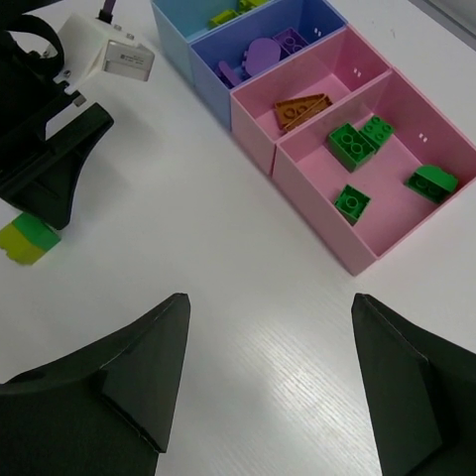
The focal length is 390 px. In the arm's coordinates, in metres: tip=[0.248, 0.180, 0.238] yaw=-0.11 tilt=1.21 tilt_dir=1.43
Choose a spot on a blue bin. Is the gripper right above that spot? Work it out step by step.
Blue bin: pixel (313, 19)
Going straight down, the gripper lands at: (253, 353)
Offset right in the picture ≈ 0.066 m
Offset up in the picture ≈ 0.387 m
Picture right, in the arm's axes = (cos(yaw), sin(yaw)) = (cos(-0.11), sin(-0.11)) = (0.994, -0.110)
Picture up, in the arm's axes = (-sin(yaw), cos(yaw)) = (0.110, 0.994)
Move = offset right * picture right + offset up * picture up = 0.066 * (0.994, -0.110) + 0.387 * (0.110, 0.994) = (0.108, 0.377) m
Target = tip + move = (0.248, 0.180) + (0.108, 0.377) = (0.356, 0.557) m
Distance to move = sqrt(0.108^2 + 0.377^2) = 0.392 m
Lined up (within 0.02 m)? 0.392 >= 0.02, so no
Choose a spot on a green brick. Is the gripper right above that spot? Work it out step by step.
Green brick: pixel (351, 148)
Going straight down, the gripper lands at: (253, 353)
Offset right in the picture ≈ 0.106 m
Offset up in the picture ≈ 0.221 m
Picture right, in the arm's axes = (cos(yaw), sin(yaw)) = (cos(-0.11), sin(-0.11)) = (0.994, -0.110)
Picture up, in the arm's axes = (-sin(yaw), cos(yaw)) = (0.110, 0.994)
Move = offset right * picture right + offset up * picture up = 0.106 * (0.994, -0.110) + 0.221 * (0.110, 0.994) = (0.130, 0.208) m
Target = tip + move = (0.248, 0.180) + (0.130, 0.208) = (0.378, 0.388) m
Distance to move = sqrt(0.130^2 + 0.208^2) = 0.245 m
Lined up (within 0.02 m)? 0.245 >= 0.02, so no
